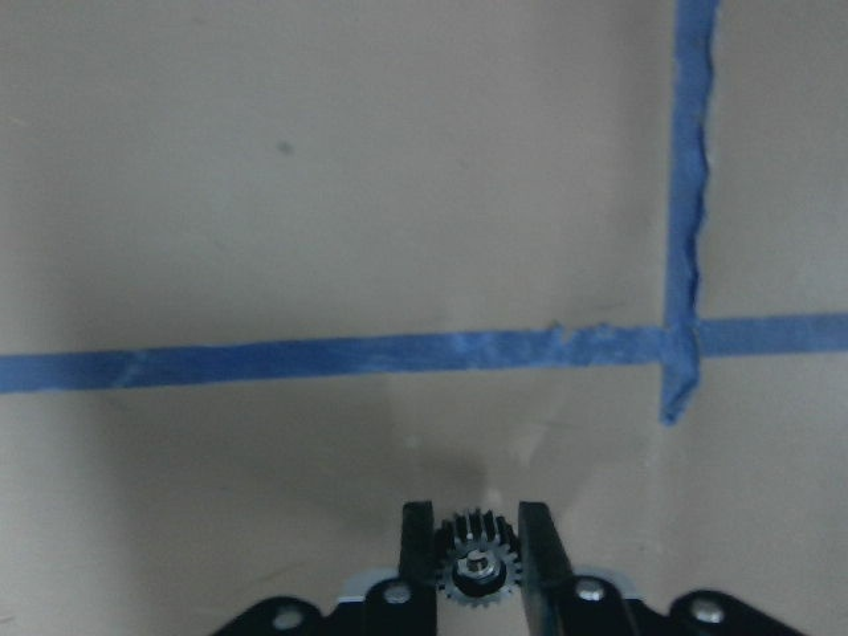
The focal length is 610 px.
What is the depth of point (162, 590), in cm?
17.3
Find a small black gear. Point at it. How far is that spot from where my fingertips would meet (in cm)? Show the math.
Where the fingertips would meet: pixel (475, 540), depth ≈ 16.0 cm
Small black gear: pixel (478, 573), depth ≈ 14.8 cm
Forward = object depth − fingertip depth = 14.8 − 16.0 = -1.2 cm
Right of the fingertips ≈ 0.0 cm
Down from the fingertips ≈ 0.3 cm
Total distance = √(forward² + right² + down²) = √((-1.2)² + 0.0² + 0.3²) = 1.2 cm
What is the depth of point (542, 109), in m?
0.140
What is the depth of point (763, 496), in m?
0.166
